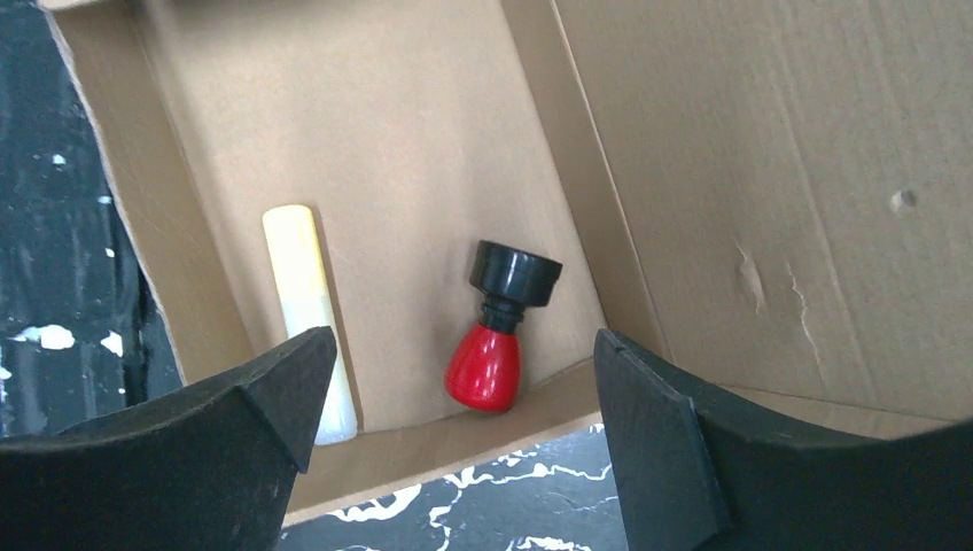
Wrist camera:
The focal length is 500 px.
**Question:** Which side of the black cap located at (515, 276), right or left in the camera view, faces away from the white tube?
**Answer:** right

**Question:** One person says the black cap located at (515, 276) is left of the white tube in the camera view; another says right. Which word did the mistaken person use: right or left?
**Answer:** left

